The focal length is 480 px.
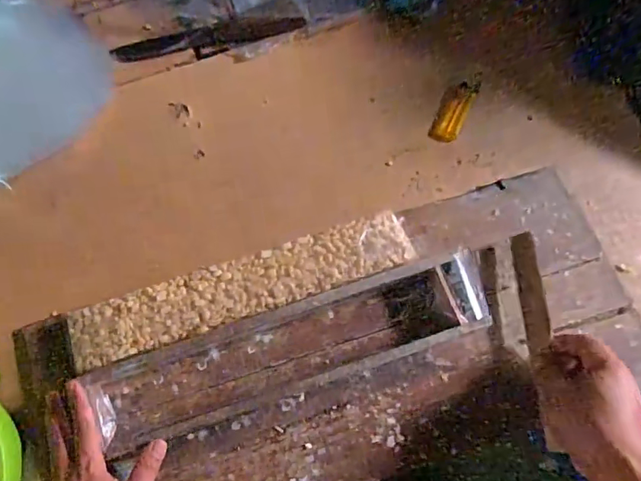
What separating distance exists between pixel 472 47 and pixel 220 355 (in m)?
0.49

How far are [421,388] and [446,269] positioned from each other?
128 millimetres

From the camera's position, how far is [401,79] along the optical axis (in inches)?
25.39

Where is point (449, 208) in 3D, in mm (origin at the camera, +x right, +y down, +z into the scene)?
(145, -34, 598)

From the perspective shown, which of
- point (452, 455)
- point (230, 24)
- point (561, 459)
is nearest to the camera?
point (561, 459)

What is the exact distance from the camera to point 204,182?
0.58 metres

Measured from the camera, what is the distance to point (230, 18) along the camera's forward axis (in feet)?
2.08

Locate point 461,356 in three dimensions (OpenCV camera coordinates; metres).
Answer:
(0.146, 0.125, 0.529)

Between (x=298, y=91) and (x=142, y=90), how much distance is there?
0.654ft

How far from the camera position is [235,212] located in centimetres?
59.0

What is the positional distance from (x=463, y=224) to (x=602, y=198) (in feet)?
0.54

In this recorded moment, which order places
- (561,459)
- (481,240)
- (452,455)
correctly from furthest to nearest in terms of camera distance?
1. (481,240)
2. (452,455)
3. (561,459)

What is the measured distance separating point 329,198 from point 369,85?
0.15 meters

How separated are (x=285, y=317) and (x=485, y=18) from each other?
1.446 feet

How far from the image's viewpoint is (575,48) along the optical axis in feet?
2.11

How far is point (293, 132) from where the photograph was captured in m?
0.61

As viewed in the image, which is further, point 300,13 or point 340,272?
point 300,13

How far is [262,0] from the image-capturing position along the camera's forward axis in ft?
2.11

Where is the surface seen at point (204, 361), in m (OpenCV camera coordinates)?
(-0.127, 0.131, 0.492)

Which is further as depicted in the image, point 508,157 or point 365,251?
point 508,157

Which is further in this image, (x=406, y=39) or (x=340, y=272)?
(x=406, y=39)

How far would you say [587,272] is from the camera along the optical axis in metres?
0.58

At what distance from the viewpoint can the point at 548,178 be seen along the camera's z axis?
2.021 feet
